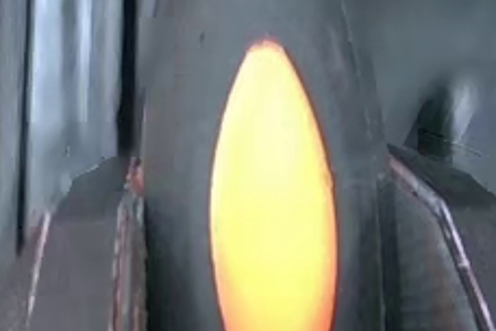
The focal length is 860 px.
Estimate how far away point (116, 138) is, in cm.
10.6
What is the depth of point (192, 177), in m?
0.08
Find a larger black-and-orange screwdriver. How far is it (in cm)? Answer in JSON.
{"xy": [264, 155], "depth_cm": 7.8}
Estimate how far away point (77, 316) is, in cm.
6.4
